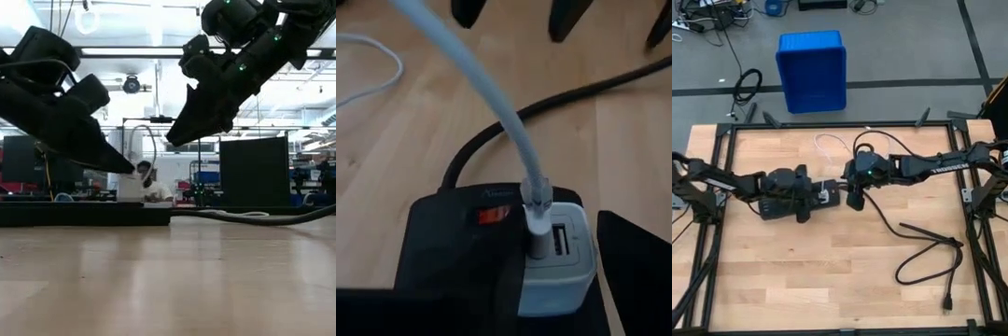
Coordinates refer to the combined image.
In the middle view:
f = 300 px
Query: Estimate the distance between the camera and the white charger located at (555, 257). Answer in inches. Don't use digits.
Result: Four inches
